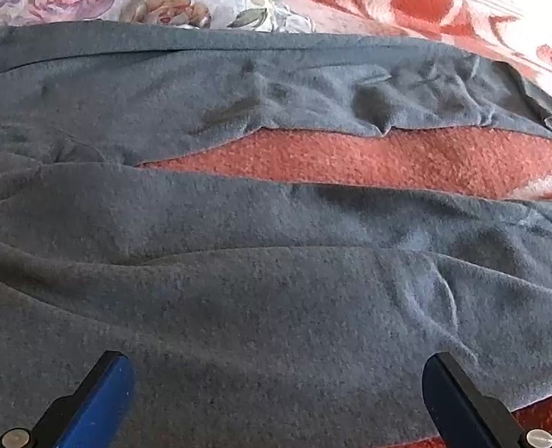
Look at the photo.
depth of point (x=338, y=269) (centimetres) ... 22
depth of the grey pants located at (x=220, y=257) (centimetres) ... 21
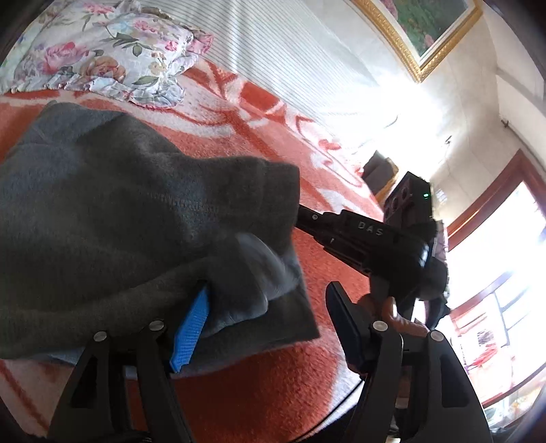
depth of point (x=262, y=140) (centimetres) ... 41
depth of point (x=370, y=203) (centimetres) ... 64
